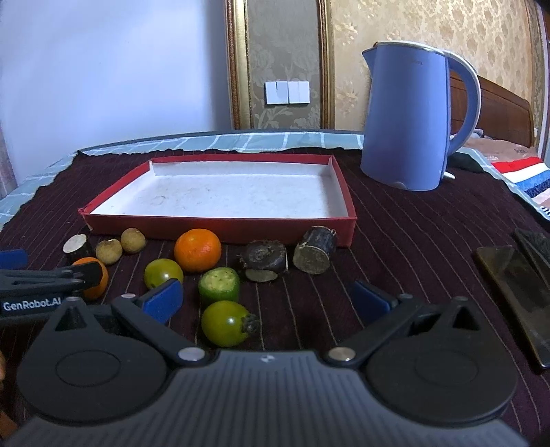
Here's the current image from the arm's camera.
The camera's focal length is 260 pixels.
Question: is the orange at (197, 250) thinner than 2.1 cm across
(yes/no)
Answer: no

Question: Need depth of the red-edged white tray from the camera. Give it in cm. No need to be exact.
Answer: Approximately 35 cm.

Question: Say how far the orange at (197, 250) is from the red-edged white tray at (247, 197). Give it in cm. No need to be exact.
Answer: Just about 14 cm.

Question: Of the orange at (197, 250) and the green fruit at (226, 323), which has the smaller depth?
Answer: It's the green fruit.

